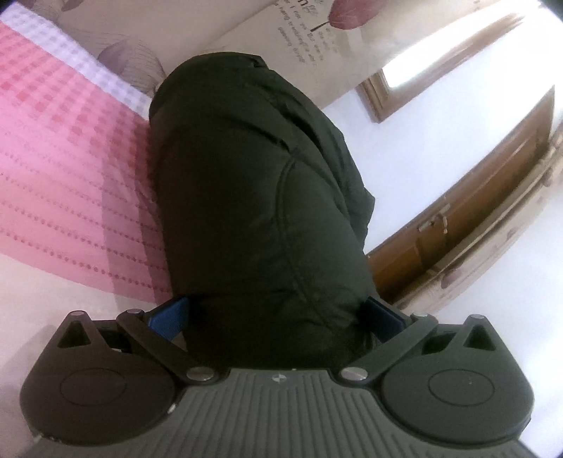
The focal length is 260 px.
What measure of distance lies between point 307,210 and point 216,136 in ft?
0.233

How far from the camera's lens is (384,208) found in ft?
2.678

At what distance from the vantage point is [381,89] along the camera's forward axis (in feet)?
1.604

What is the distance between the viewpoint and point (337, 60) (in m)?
0.397

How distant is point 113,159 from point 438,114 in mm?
779

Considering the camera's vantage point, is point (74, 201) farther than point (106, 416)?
Yes

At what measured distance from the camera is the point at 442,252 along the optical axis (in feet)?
3.906

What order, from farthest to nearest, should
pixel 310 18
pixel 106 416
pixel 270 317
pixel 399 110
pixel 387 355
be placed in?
pixel 399 110
pixel 310 18
pixel 270 317
pixel 387 355
pixel 106 416

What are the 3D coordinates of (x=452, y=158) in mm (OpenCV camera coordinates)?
(611, -265, 738)

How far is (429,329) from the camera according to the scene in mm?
80

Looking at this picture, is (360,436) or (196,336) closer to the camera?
(360,436)

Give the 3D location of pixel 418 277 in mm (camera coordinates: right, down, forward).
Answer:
(784, 238, 1290)

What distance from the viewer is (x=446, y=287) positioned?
1220 millimetres

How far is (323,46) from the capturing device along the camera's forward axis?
36.1 centimetres

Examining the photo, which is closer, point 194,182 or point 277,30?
point 194,182

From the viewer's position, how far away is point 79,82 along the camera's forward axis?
0.216m

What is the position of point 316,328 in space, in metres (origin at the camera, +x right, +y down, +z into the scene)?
(0.018, 0.043, 0.114)

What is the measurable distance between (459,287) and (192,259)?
1.635 meters

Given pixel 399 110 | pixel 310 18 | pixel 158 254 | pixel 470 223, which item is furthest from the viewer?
pixel 470 223

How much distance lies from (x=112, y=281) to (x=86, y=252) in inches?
1.04

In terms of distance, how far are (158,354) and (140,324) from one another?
0.068 ft

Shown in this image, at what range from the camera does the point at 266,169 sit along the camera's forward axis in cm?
14.1

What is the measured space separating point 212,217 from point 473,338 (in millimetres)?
136
